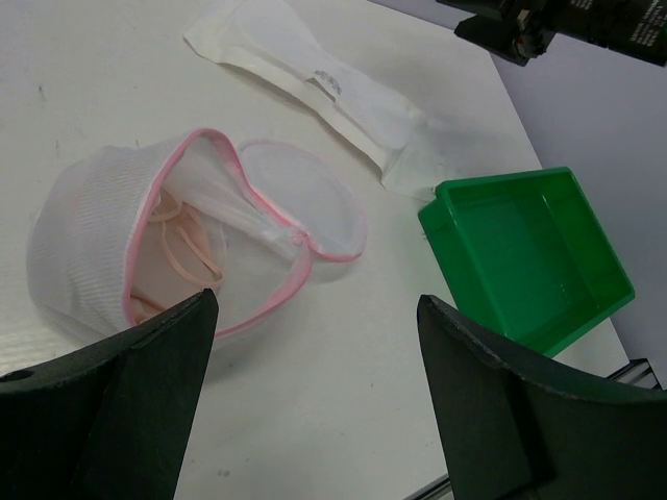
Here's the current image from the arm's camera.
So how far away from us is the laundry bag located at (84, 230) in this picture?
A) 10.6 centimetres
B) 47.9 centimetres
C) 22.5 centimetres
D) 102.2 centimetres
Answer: C
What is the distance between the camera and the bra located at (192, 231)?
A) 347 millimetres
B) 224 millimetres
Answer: A
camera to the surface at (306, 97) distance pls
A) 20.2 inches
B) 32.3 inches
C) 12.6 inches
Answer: A
